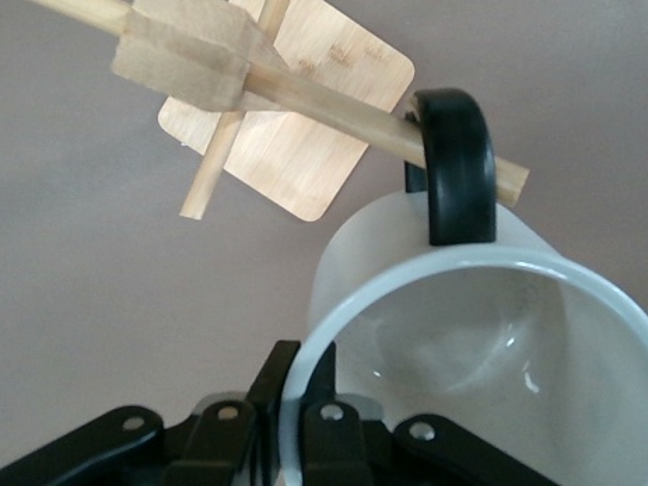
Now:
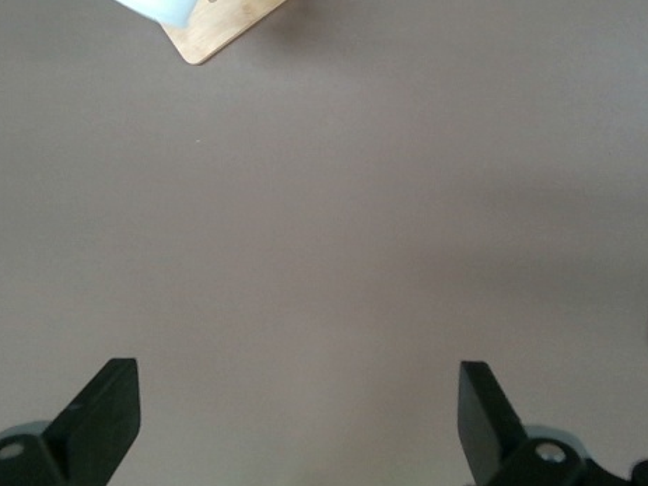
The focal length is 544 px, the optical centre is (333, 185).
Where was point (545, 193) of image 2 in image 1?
out of view
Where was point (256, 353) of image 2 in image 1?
out of view
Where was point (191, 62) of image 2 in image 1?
[310, 219]
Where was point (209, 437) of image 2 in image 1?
out of view
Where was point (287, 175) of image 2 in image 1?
hidden
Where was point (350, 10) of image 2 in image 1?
[491, 72]
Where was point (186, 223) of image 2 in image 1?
hidden
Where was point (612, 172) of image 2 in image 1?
out of view
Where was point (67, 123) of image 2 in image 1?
[171, 362]
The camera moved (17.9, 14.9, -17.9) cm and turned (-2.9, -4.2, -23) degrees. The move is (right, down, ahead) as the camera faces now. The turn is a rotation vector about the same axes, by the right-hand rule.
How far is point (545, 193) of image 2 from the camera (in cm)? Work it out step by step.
Match in image 1: out of view, so can't triangulate
Depth ≈ 62.9 cm
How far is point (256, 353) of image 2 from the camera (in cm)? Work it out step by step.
Match in image 1: out of view, so can't triangulate
Depth ≈ 69.6 cm
